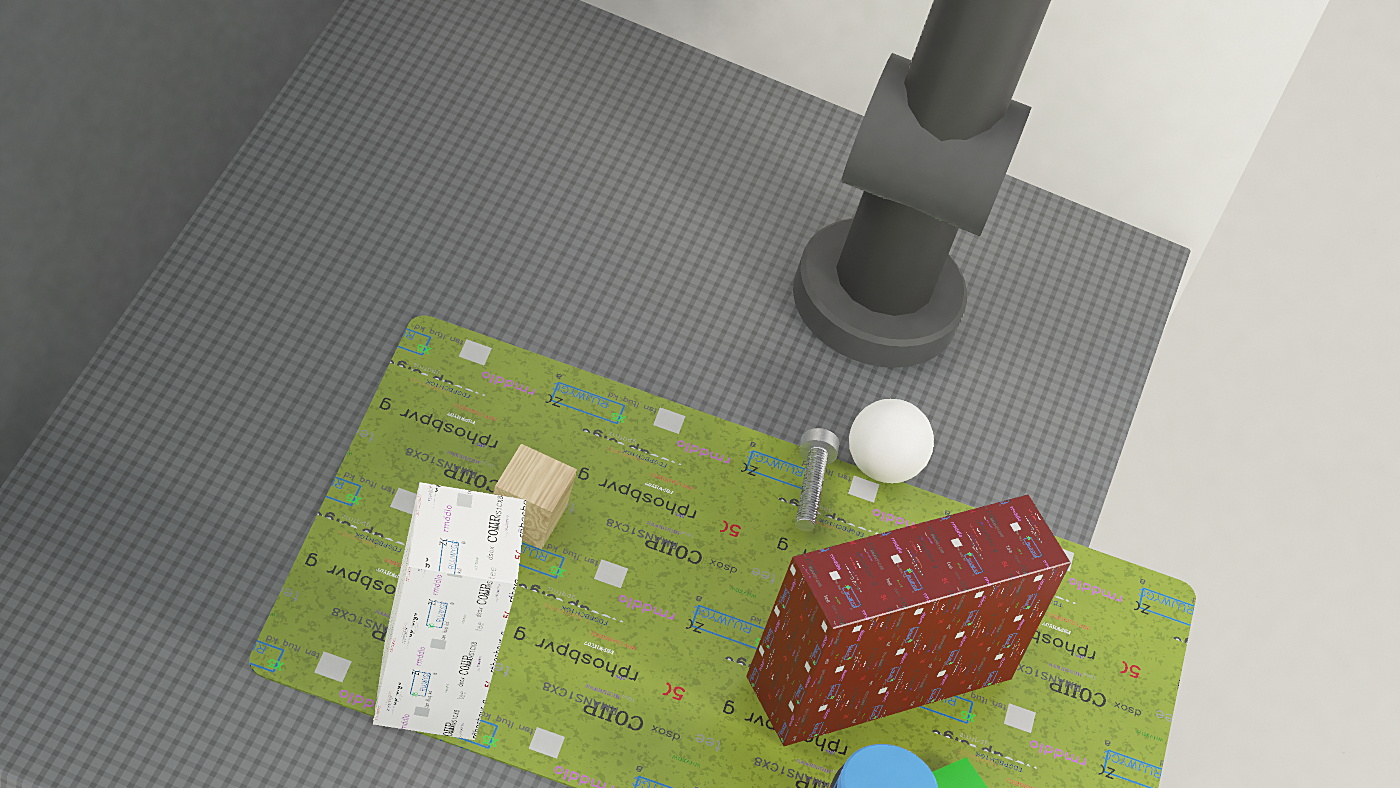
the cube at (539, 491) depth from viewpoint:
2.17 meters
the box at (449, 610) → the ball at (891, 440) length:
0.45 meters
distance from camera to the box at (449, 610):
1.95 meters
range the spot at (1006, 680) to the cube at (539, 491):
0.38 meters
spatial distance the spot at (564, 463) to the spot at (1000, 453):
0.36 meters
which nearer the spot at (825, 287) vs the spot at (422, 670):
the spot at (422, 670)
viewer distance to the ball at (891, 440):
2.26 meters
